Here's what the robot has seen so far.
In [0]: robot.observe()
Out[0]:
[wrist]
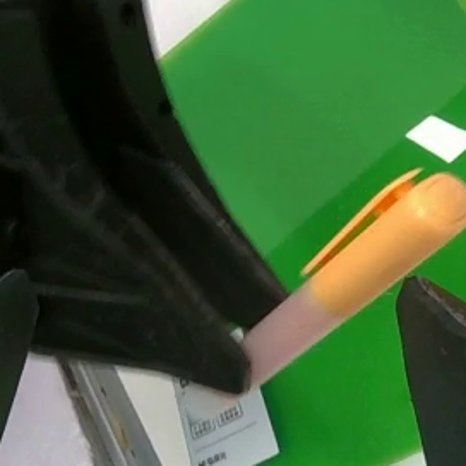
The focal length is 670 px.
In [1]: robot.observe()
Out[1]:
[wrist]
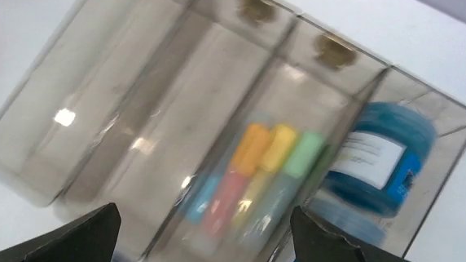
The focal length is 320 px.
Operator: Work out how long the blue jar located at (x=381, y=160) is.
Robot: 0.086m
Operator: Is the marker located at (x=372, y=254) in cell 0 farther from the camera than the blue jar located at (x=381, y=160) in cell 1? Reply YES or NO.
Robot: NO
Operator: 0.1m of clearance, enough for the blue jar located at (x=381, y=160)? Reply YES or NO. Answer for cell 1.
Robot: YES
